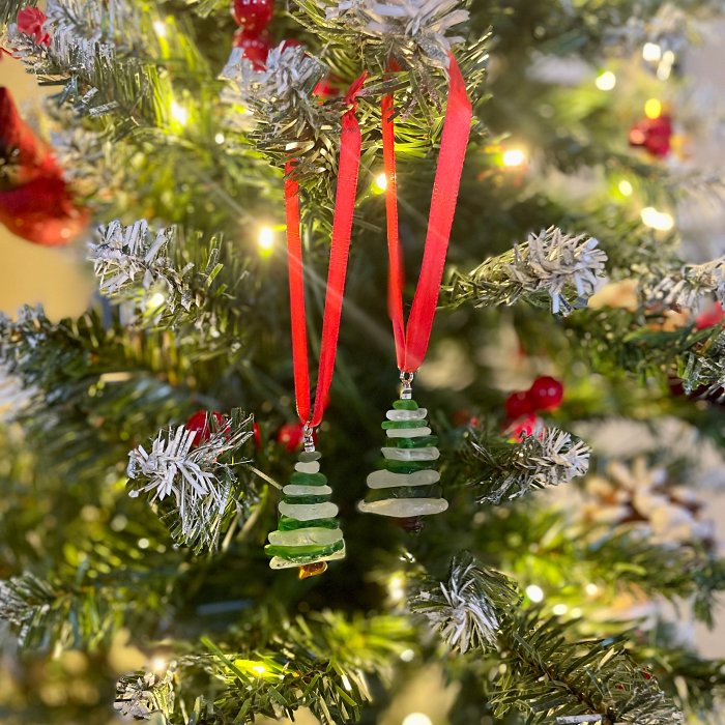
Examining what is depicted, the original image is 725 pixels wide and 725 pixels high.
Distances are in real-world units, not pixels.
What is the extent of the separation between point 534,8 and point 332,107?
0.29 meters

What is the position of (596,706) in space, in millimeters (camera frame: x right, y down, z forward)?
(104, 153, 298)

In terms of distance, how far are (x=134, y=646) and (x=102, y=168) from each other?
31 centimetres

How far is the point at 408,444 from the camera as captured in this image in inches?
12.1

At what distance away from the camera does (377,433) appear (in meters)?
0.48

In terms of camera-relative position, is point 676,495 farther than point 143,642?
Yes

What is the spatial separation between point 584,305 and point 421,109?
0.36ft

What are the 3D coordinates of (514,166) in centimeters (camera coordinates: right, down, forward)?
(10, -13, 45)

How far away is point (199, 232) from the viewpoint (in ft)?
1.18

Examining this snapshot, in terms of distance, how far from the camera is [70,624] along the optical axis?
0.41 m

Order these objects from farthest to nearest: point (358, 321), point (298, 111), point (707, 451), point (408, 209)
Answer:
point (707, 451), point (358, 321), point (408, 209), point (298, 111)

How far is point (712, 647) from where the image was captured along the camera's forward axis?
0.76 m

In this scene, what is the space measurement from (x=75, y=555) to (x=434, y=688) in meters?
0.33

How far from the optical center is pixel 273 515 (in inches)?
15.8

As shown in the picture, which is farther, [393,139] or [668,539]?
[668,539]

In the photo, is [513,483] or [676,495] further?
[676,495]

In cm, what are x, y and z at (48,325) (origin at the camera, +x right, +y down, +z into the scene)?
(-19, -2, 40)

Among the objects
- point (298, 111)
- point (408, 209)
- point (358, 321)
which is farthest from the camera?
point (358, 321)

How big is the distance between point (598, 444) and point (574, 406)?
20 cm

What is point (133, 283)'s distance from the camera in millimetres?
326

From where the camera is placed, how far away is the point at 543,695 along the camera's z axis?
31 cm

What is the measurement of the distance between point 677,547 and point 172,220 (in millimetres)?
428

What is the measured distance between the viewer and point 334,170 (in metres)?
0.31
